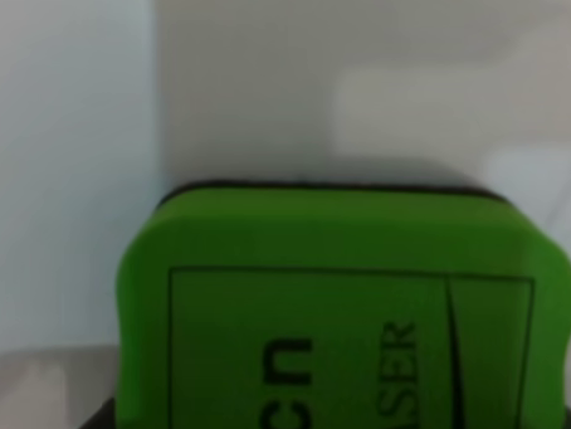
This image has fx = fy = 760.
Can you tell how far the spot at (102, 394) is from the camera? Measured from the camera, the spot at (102, 394) is 11.4 centimeters away.
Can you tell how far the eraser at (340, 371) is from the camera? Measured from the camera, the eraser at (340, 371) is 9.0 centimeters away.
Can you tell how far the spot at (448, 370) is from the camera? Measured from the camera, the spot at (448, 370) is 9.0 centimeters away.
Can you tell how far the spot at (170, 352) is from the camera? Measured from the camera, the spot at (170, 352) is 9.0 centimeters away.
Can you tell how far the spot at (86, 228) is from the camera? Measured from the camera, the spot at (86, 228) is 10.6 centimeters away.
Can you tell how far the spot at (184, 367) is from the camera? Measured from the camera, the spot at (184, 367) is 9.0 centimeters away.
